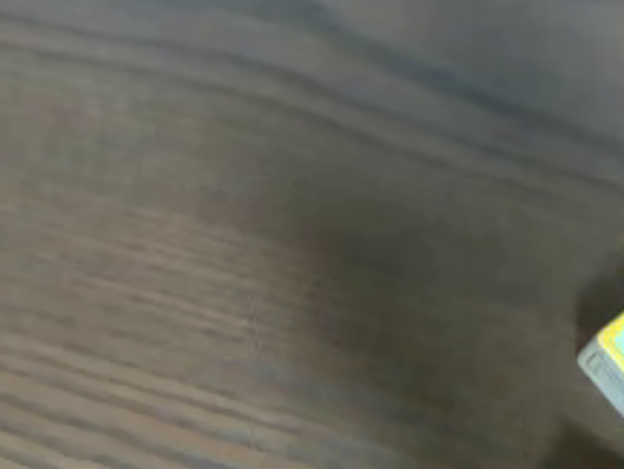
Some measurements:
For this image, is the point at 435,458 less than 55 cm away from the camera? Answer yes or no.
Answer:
Yes
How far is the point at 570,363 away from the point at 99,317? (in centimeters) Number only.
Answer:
17.5
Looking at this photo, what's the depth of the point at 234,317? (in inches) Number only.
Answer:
13.6
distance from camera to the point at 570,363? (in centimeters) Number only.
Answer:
33.6
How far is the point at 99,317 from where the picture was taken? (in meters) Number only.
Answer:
0.348
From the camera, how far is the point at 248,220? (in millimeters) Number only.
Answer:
362
